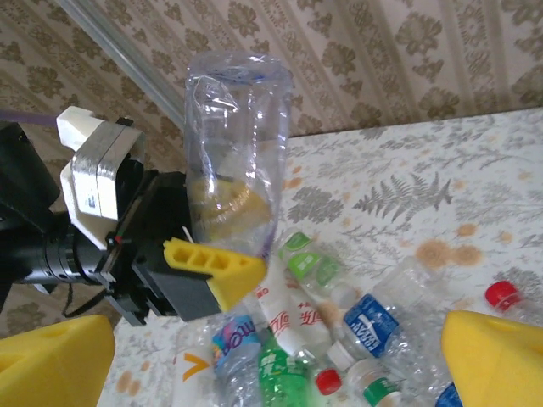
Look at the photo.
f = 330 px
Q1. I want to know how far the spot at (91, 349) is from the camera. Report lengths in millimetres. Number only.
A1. 83

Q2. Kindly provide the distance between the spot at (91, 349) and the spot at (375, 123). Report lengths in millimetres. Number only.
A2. 691

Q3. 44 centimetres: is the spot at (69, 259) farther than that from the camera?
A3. No

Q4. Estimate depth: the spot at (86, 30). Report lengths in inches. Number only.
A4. 29.6

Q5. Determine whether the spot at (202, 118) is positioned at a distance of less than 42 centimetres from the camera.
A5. Yes

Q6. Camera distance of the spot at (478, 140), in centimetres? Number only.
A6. 52.2

